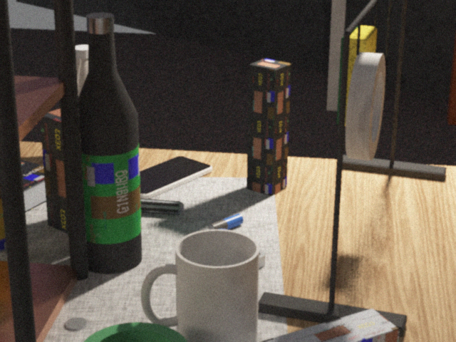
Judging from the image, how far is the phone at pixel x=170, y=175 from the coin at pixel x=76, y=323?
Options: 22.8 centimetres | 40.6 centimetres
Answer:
40.6 centimetres
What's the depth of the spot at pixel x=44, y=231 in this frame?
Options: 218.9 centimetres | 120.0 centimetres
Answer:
120.0 centimetres
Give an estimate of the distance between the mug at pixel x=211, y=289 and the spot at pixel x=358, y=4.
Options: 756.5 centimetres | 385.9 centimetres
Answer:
385.9 centimetres
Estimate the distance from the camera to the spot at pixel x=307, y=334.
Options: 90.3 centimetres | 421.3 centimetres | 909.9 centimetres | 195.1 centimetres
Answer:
90.3 centimetres
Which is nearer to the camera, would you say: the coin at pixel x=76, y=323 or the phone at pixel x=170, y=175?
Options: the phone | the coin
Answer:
the coin
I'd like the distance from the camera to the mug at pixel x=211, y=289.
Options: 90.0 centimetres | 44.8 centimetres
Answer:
90.0 centimetres
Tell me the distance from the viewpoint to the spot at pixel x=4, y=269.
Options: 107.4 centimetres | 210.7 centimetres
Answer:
107.4 centimetres
